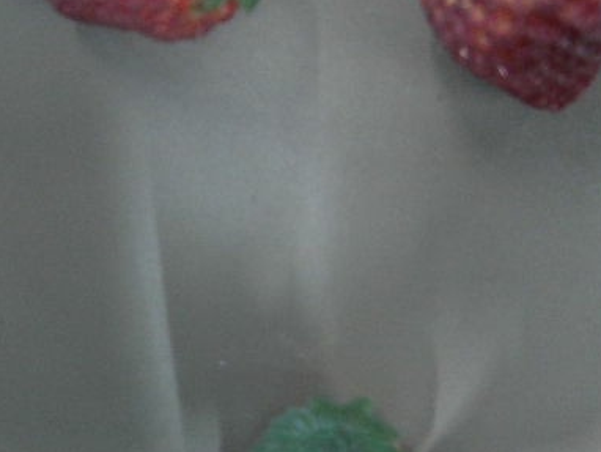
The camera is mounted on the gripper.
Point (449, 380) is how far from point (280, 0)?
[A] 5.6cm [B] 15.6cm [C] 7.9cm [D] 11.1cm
[C] 7.9cm

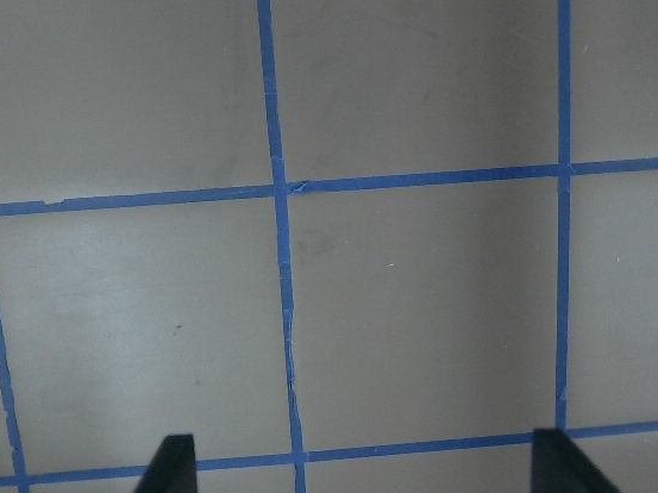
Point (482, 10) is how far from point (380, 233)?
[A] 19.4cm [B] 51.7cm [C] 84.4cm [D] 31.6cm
[A] 19.4cm

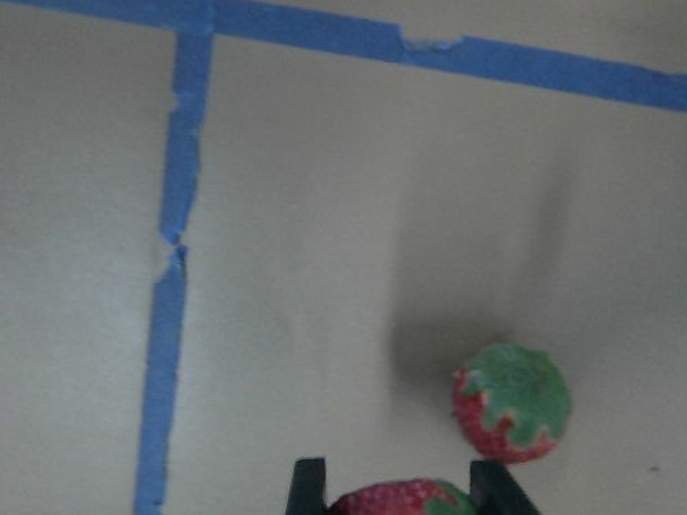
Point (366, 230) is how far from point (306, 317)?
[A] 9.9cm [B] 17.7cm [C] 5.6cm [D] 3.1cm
[D] 3.1cm

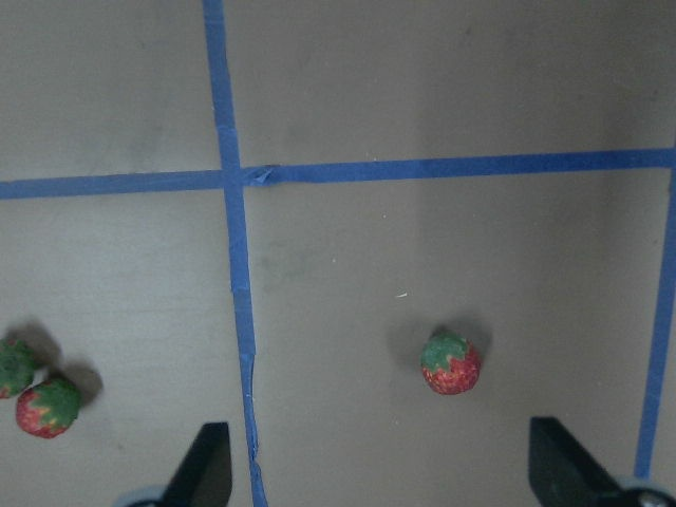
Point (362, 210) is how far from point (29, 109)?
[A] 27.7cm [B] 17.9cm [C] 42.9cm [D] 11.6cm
[B] 17.9cm

